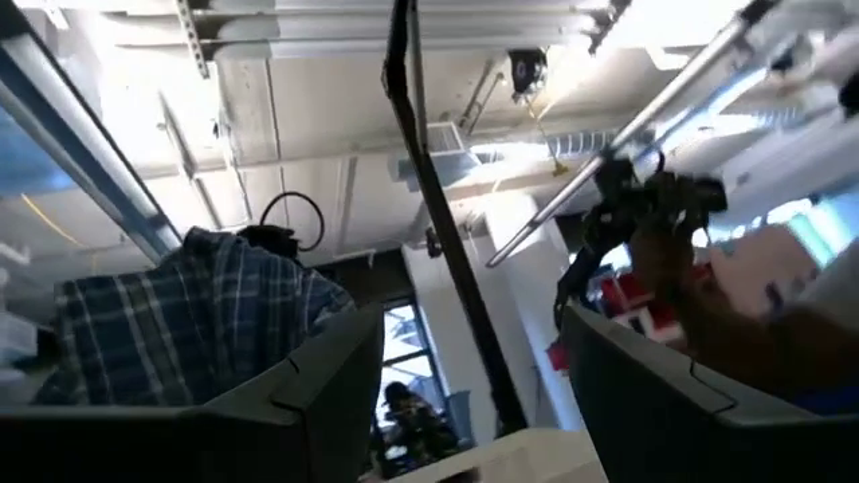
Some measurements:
Q: The shirt at pixel column 171, row 330 — how much sideways and how much up or down to line up?
Options: 28 cm to the left; 17 cm up | 28 cm to the left; 17 cm down | 28 cm to the right; 17 cm down | 28 cm to the right; 17 cm up
A: 28 cm to the left; 17 cm down
Q: Distance from the jaw tips to the shirt at pixel column 171, row 330 along the approach axis?
Options: 28 cm | 16 cm
A: 28 cm
